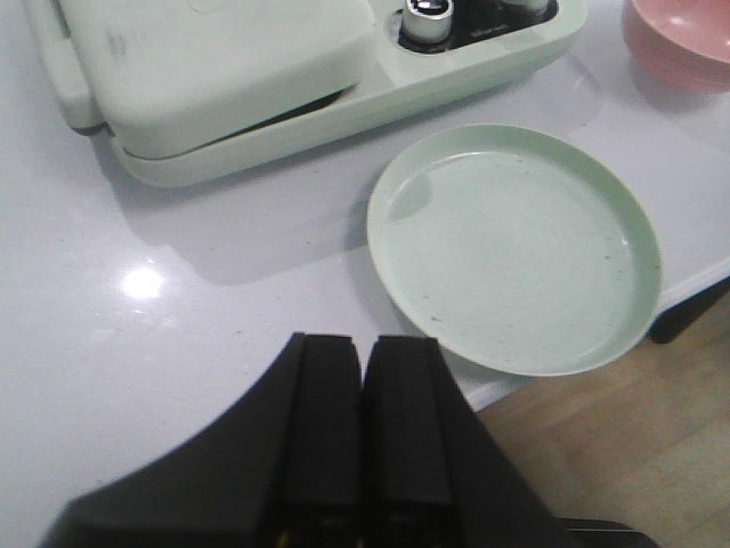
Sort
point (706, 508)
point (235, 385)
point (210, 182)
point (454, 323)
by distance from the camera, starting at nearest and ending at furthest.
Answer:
point (235, 385) < point (454, 323) < point (210, 182) < point (706, 508)

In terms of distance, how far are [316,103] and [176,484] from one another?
0.304m

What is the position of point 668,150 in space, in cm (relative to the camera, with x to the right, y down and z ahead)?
(23.3, -7.6, 43.3)

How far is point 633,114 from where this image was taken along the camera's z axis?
0.451 meters

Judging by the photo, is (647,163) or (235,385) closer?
(235,385)

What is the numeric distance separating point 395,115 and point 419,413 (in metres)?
0.323

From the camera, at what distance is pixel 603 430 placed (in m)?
1.110

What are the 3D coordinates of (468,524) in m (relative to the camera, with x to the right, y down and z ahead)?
(0.012, 0.032, 0.066)

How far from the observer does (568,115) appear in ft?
1.457

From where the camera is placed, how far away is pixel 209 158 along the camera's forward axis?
33.4cm

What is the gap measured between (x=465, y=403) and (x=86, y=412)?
28.0 cm

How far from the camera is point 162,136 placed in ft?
1.001

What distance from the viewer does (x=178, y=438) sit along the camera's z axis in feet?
0.992

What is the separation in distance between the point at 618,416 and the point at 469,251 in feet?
3.075

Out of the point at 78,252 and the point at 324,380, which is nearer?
the point at 324,380

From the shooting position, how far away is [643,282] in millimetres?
353

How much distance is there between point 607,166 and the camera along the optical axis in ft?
1.379

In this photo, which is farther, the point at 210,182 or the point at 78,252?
the point at 210,182

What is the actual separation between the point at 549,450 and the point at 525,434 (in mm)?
51

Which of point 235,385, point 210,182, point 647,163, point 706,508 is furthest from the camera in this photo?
point 706,508

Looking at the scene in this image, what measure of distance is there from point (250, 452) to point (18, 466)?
285 mm

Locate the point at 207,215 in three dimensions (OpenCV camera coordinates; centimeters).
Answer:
(-10.6, -2.2, 37.4)

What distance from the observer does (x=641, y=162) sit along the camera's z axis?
1.393ft
